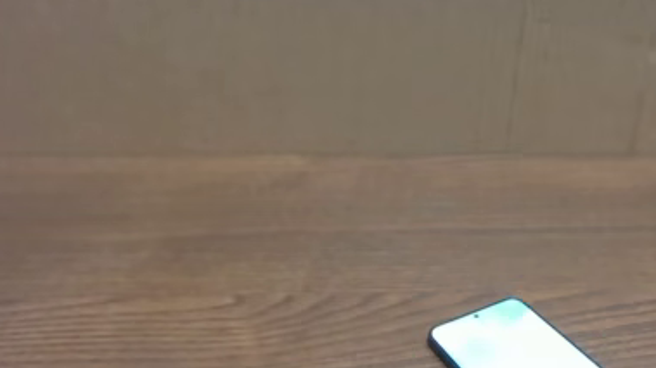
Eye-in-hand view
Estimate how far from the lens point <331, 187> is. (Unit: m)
about 0.558m
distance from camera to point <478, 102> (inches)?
about 23.6in
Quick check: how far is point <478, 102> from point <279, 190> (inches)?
about 9.1in
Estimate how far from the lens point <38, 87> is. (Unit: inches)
about 24.9in
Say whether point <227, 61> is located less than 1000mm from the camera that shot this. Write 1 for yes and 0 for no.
1
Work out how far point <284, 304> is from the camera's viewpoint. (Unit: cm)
about 39.6cm
